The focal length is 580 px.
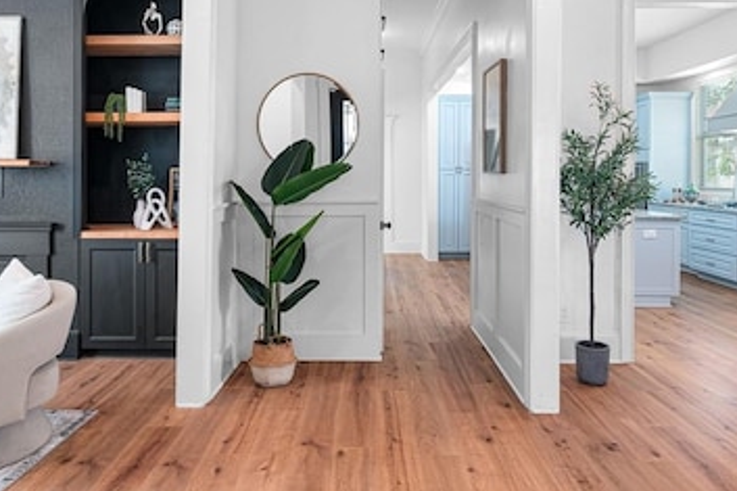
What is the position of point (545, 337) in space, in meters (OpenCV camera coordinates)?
(0.92, 0.46, 3.08)

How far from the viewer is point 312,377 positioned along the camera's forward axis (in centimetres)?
365

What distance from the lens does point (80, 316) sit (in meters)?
3.95

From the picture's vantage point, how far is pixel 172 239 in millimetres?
3841

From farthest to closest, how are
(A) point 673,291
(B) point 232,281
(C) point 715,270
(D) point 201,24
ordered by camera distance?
(C) point 715,270
(A) point 673,291
(B) point 232,281
(D) point 201,24

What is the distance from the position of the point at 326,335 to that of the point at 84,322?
5.31 feet

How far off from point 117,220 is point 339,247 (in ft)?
5.50

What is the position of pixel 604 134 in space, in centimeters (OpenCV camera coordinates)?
(148, -70, 354)

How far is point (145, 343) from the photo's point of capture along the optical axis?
3.95 meters

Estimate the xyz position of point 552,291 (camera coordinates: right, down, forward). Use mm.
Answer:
(958, 221, 3064)

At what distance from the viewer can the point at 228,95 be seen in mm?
3446

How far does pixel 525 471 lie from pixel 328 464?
2.69ft

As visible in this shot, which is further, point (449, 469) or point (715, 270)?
point (715, 270)

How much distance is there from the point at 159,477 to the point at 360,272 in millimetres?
1758

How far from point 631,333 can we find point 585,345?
1.93 feet

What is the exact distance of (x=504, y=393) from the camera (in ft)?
11.1

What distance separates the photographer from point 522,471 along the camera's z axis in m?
2.54

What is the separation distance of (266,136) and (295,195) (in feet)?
2.04

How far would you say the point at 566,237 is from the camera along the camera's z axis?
399 centimetres

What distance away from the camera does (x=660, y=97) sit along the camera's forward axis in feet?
25.2

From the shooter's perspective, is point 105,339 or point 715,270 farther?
point 715,270

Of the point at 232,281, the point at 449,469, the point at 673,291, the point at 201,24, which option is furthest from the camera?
the point at 673,291

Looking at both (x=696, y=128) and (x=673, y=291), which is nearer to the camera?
(x=673, y=291)
